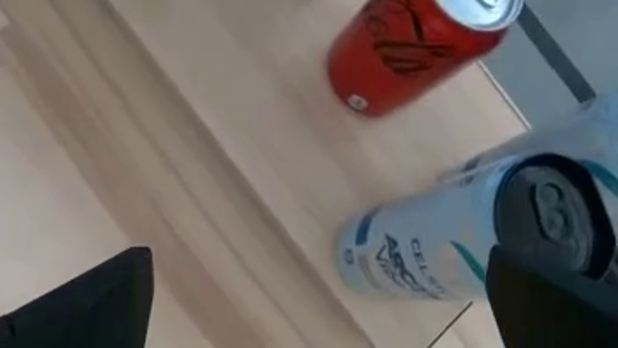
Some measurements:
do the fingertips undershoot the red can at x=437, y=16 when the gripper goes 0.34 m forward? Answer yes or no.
No.
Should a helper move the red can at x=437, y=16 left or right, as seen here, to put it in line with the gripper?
Left.
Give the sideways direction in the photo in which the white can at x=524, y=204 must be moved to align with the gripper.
Left.
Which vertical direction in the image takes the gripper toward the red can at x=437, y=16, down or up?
Up.
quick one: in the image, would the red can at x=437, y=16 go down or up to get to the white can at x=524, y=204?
Down.
